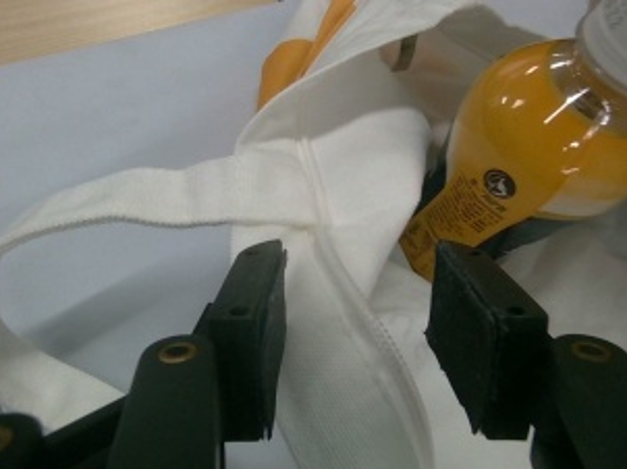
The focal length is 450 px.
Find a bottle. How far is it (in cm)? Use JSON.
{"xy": [547, 160], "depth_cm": 12.6}
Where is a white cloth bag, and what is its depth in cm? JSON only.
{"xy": [316, 181], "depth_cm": 15.2}
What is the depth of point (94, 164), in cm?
24.0
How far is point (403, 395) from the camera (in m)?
0.10
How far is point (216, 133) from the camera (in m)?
0.26
